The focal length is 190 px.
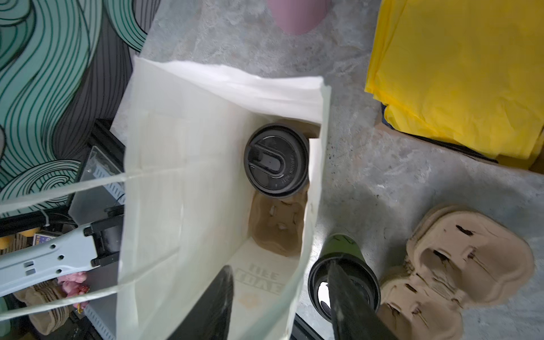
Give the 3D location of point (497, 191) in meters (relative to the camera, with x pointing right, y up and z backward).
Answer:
(0.319, -0.033, -0.279)

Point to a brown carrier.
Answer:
(276,232)

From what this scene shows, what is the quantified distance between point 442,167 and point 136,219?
1.282 feet

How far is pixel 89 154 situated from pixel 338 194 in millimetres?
646

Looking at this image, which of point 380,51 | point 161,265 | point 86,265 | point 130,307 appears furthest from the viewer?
point 86,265

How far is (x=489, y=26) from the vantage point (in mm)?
222

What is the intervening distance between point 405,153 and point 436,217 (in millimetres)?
101

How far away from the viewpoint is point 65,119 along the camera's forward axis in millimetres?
448

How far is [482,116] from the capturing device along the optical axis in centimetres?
24.2

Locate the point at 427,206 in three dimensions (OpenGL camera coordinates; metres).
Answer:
(0.236, -0.058, -0.306)

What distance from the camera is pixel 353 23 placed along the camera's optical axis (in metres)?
0.32

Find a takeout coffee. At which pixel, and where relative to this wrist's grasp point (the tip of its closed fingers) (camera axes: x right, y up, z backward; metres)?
(276,160), offset (-0.002, 0.058, -0.131)

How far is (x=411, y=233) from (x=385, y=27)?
11.23 inches

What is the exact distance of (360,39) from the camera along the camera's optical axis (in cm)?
31.5

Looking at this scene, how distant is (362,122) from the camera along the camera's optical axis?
1.062 ft

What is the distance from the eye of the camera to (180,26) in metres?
0.41

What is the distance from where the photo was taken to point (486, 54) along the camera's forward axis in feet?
0.75

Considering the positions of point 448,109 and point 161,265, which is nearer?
point 161,265

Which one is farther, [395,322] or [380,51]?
[395,322]
